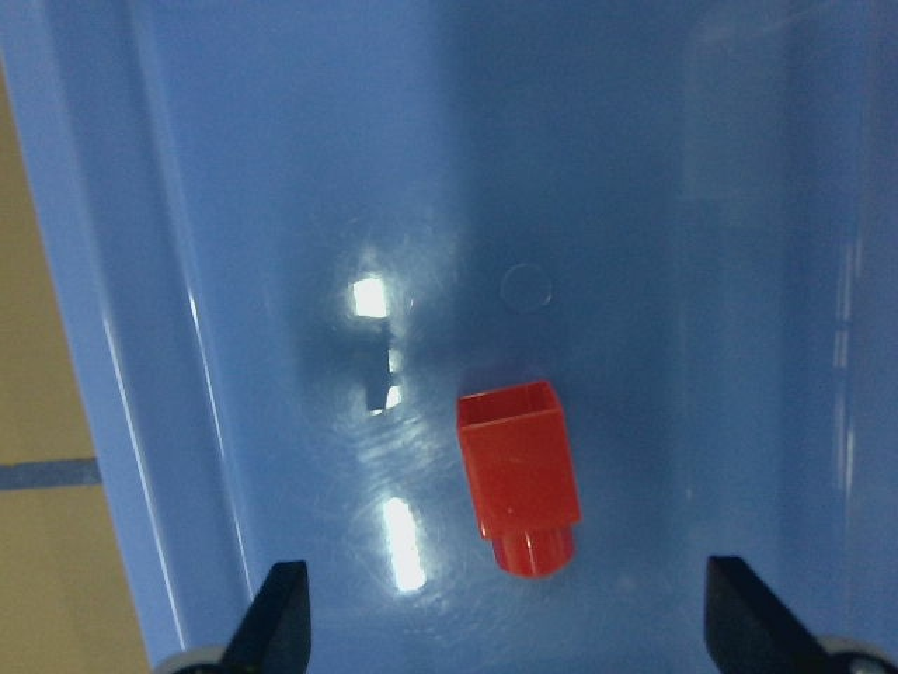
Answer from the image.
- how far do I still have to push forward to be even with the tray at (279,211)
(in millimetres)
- 48 mm
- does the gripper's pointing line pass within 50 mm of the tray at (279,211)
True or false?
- False
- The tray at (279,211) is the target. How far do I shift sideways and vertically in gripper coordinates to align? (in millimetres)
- Left: 65 mm, up: 92 mm
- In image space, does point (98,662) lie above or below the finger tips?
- Below
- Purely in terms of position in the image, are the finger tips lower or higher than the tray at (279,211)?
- Lower
